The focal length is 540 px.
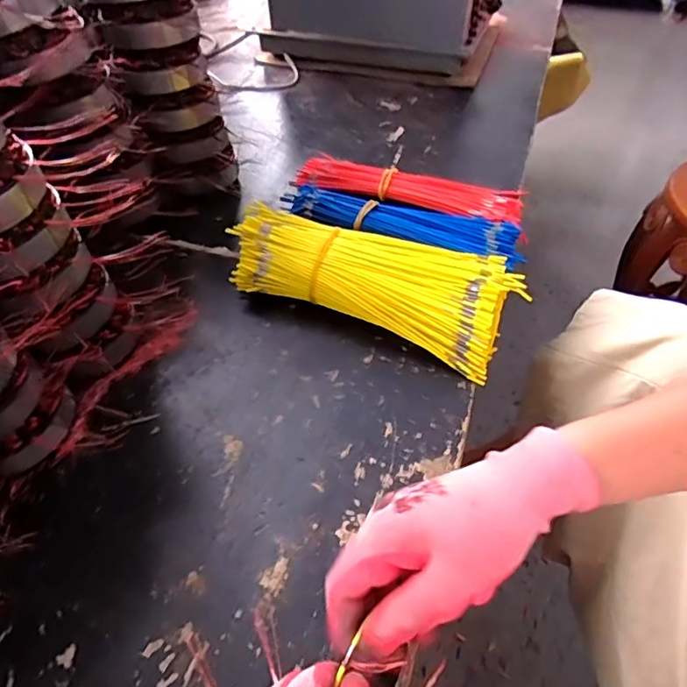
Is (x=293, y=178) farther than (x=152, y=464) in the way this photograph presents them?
Yes

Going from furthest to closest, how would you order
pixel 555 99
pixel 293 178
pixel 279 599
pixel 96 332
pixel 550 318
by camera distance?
pixel 555 99 → pixel 550 318 → pixel 293 178 → pixel 96 332 → pixel 279 599

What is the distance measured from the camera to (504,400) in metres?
1.087

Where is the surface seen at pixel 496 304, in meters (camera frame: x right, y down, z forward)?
(0.125, -0.032, 0.443)

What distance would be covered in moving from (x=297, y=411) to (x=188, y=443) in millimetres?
87

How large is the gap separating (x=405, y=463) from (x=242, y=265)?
227 mm

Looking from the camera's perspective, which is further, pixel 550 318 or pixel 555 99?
pixel 555 99

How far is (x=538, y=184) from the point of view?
1.473 m

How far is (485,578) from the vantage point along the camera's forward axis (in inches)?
10.29

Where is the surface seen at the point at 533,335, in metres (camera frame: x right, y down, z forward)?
(0.408, -0.018, 1.164)

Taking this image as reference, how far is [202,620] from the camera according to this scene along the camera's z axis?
1.092ft

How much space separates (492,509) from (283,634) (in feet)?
0.508

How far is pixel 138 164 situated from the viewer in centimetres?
53.7

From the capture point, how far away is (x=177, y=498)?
39.0cm

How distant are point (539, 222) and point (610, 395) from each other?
0.996 m

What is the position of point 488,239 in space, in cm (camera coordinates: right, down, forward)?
(14.2, -10.2, 53.1)

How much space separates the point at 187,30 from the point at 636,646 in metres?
0.648

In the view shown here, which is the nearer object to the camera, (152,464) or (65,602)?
(65,602)

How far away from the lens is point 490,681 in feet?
2.501

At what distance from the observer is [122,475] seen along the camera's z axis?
0.403 meters

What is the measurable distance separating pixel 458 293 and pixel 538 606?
584 mm

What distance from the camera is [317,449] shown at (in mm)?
406

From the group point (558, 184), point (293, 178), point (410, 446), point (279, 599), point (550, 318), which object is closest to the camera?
point (279, 599)
